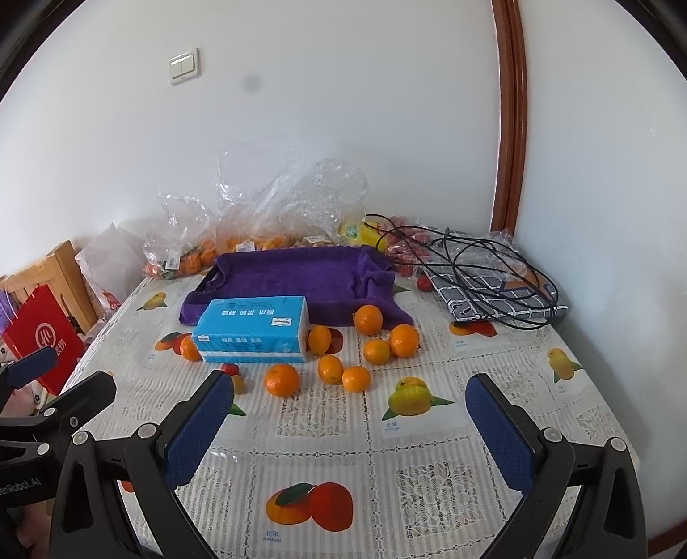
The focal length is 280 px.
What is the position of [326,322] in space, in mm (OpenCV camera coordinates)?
(-27, 66, 420)

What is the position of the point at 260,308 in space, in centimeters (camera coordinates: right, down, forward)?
(-11.4, 3.8, 36.7)

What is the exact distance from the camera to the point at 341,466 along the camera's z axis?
9.02 inches

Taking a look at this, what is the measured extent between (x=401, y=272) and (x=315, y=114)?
415mm

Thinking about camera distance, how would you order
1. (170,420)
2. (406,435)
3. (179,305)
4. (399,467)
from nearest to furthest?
(170,420)
(399,467)
(406,435)
(179,305)

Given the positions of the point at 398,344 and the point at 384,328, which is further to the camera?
the point at 384,328

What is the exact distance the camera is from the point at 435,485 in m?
0.202

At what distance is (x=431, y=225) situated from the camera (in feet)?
2.306

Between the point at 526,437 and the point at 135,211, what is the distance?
953mm

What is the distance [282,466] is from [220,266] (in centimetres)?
43.9

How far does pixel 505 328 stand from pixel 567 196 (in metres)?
0.322

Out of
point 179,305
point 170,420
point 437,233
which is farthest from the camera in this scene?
point 437,233

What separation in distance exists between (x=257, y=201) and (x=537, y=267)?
2.151 ft

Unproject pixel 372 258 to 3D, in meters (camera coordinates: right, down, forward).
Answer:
(0.055, -0.042, 0.533)

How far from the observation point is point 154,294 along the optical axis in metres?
0.529

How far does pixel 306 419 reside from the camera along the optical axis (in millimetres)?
277

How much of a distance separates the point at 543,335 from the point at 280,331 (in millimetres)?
411

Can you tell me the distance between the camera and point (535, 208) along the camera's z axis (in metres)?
0.532

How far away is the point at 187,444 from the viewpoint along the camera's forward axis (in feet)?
0.213

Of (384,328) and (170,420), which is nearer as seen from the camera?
(170,420)

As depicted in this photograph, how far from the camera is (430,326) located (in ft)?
1.324

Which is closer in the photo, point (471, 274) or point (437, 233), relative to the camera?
point (471, 274)

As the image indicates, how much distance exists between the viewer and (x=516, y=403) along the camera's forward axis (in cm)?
26.3
